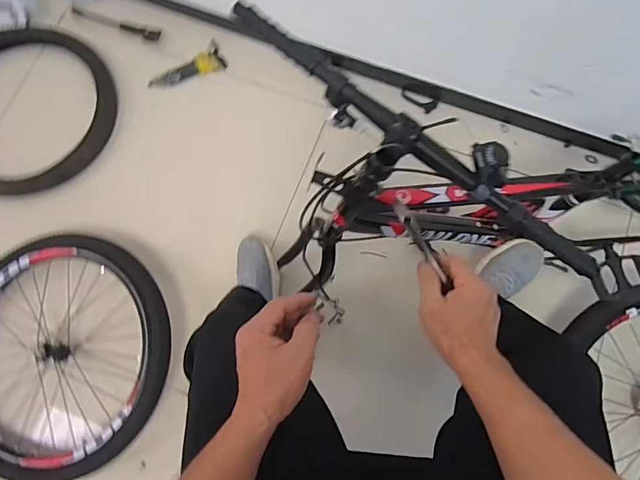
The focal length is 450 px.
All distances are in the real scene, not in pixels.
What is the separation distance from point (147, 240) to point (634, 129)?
125.6cm

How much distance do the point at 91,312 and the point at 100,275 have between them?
0.294 feet

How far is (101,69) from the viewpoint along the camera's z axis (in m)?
1.216

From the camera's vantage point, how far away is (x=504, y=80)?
1131 millimetres

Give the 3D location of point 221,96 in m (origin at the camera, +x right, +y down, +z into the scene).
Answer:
(-0.268, -0.378, 1.224)

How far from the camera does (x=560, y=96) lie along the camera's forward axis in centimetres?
111.2

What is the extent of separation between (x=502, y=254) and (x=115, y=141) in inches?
39.47

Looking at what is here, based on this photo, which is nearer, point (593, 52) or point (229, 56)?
point (593, 52)

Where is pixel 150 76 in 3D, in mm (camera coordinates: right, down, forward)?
(-455, -429, 1213)

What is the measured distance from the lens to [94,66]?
1.217 metres

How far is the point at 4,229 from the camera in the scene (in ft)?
3.670

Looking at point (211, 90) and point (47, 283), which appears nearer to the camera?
point (47, 283)

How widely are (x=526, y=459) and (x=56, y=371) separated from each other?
3.114 feet

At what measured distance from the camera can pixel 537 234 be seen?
58.8 centimetres

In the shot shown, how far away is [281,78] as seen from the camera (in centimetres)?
119.1

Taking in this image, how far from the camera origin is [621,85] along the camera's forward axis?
3.538 ft

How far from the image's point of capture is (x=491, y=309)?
19.48 inches

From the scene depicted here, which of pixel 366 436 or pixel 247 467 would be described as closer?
pixel 247 467

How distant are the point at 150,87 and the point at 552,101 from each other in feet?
3.311

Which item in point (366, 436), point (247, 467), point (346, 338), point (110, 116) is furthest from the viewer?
point (110, 116)

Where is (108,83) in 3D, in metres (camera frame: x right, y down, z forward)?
(-0.561, -0.408, 1.197)

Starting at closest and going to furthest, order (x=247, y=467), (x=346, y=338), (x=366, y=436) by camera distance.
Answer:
(x=247, y=467) → (x=366, y=436) → (x=346, y=338)

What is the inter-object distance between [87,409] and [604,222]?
1.314 meters
